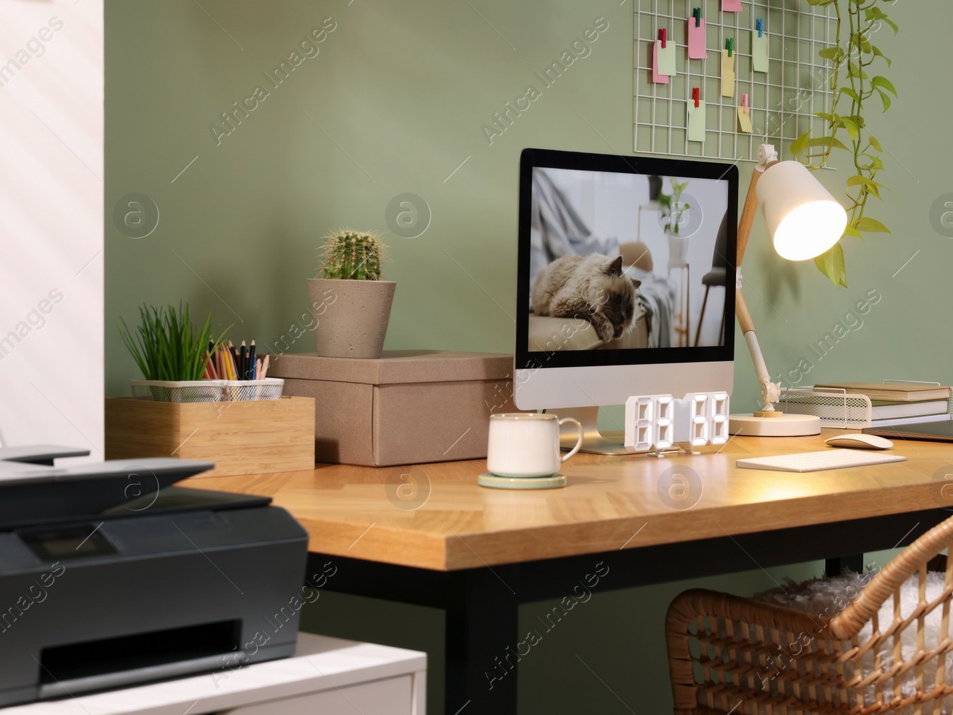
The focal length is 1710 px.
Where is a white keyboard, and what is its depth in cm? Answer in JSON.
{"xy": [820, 459], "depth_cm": 269.2}
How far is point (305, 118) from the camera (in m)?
2.817
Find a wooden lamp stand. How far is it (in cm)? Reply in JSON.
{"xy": [745, 319], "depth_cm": 319.7}
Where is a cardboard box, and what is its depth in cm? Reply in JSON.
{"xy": [400, 404], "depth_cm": 261.0}
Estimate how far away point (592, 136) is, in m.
3.204
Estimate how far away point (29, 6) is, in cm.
226.1
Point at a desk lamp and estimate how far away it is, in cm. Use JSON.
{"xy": [792, 241], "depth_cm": 308.8}
